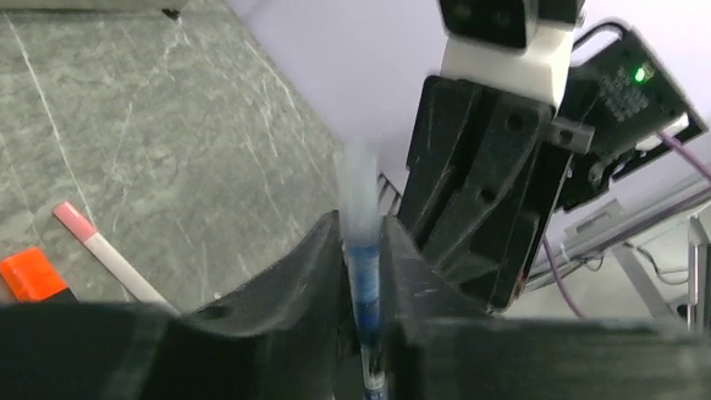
A puck slides from the pink cap at 66,213 horizontally toward the left border of the image. Will it go over the image's central vertical line?
No.
Scanning the photo from its right edge to its left, does the centre come after or before the orange cap at 33,280?
Before.
Which way should the camera pan to push the orange cap at 33,280 out of the frame as quickly as possible: left or right?
Right.
Is the pink cap at 66,213 closer to the right or left edge of the photo?
Left.
